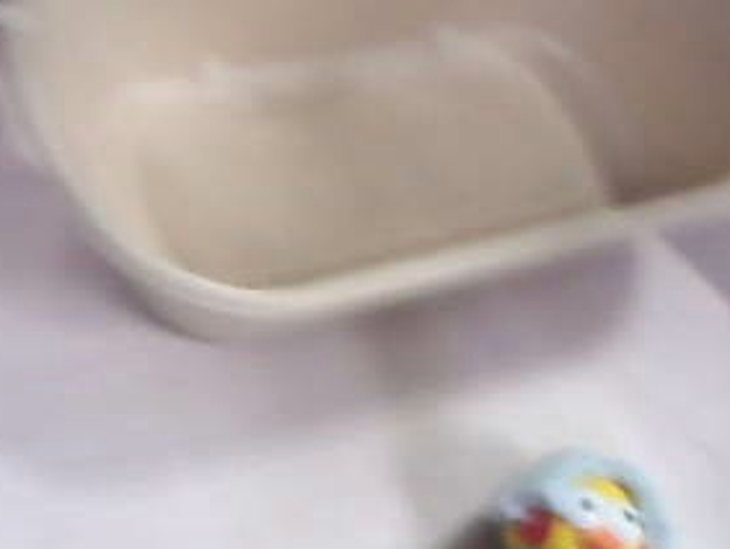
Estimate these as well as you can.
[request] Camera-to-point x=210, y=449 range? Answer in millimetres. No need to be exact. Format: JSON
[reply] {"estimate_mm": 268}
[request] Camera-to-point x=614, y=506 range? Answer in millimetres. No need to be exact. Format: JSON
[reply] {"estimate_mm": 251}
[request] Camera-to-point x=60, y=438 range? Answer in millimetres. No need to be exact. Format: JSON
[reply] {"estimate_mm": 260}
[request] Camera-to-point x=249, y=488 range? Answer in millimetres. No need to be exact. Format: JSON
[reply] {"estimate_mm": 265}
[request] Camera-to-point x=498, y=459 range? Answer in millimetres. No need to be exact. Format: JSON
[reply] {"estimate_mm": 285}
